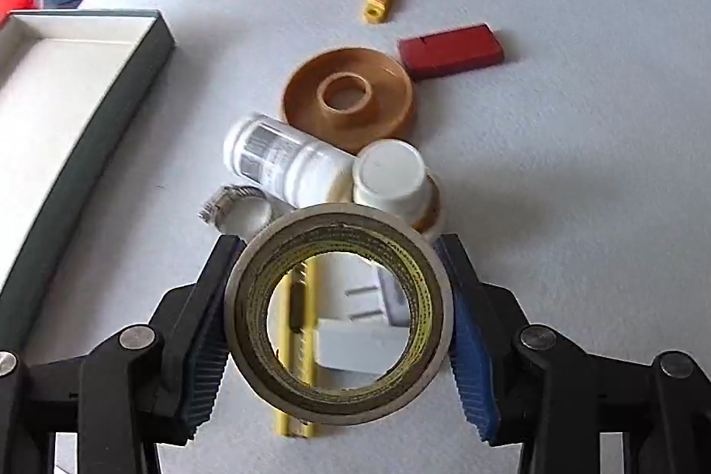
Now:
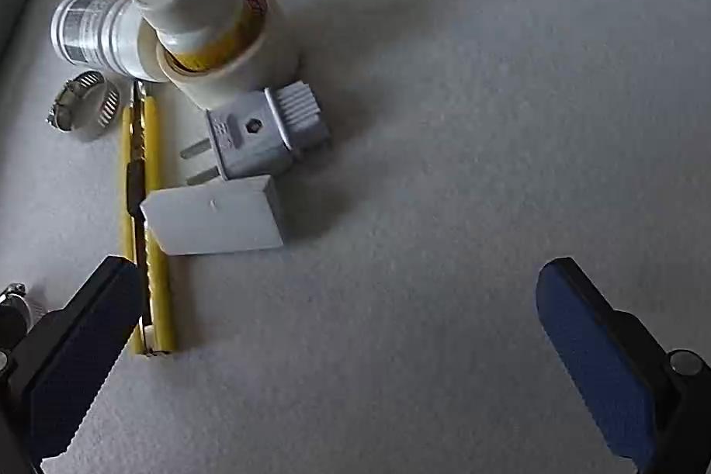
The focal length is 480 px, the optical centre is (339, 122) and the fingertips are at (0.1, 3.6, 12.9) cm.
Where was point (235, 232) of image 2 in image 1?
[389, 363]
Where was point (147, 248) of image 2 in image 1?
[302, 358]
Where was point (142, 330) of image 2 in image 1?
[283, 417]
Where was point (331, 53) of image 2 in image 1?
[469, 236]
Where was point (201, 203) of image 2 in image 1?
[365, 337]
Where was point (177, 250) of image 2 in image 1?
[330, 365]
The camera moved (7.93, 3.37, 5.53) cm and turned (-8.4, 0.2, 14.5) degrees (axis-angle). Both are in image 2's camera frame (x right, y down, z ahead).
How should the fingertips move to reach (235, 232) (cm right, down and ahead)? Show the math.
Same point in image 1: (389, 363)
Lens distortion: too large to triangulate
Depth ≈ 15.6 cm
Right of the camera ≈ -3.5 cm
Down from the camera ≈ 3.7 cm
From the fingertips = (right, down, depth) − fingertips = (-3.5, 3.7, 15.6) − (0.1, 3.6, 12.9) = (-3.6, 0.1, 2.7) cm
Between the fingers? no
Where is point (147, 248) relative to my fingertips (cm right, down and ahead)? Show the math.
Same point in image 1: (302, 358)
Lens distortion: too large to triangulate
Depth ≈ 16.7 cm
Right of the camera ≈ -7.3 cm
Down from the camera ≈ 4.8 cm
From the fingertips = (right, down, depth) − fingertips = (-7.3, 4.8, 16.7) − (0.1, 3.6, 12.9) = (-7.4, 1.2, 3.8) cm
Between the fingers? no
